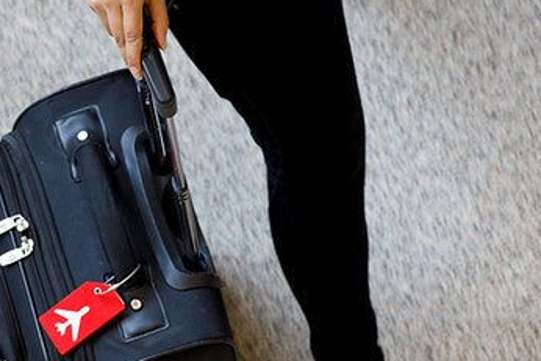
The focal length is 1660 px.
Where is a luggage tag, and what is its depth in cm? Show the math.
Location: (82, 314)
Endpoints: (47, 336), (125, 280)
Size in pixels = √((125 - 47)² + (336 - 280)²) = 96 px
Actual size ≈ 11.2 cm
Distance = focal length × actual size / size in pixels = 1660 × 11.2 / 96 = 193.7 cm
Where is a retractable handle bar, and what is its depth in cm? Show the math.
Location: (168, 139)
Endpoints: (149, 35), (194, 263)
Size in pixels = √((194 - 149)² + (263 - 35)²) = 232 px
Actual size ≈ 25.7 cm
Distance = focal length × actual size / size in pixels = 1660 × 25.7 / 232 = 183.9 cm
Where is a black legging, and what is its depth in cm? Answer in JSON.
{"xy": [297, 142], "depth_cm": 191.9}
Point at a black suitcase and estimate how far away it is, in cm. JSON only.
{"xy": [168, 308], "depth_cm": 194.3}
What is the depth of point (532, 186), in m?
2.38
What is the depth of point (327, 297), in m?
2.09
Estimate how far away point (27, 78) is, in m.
2.48
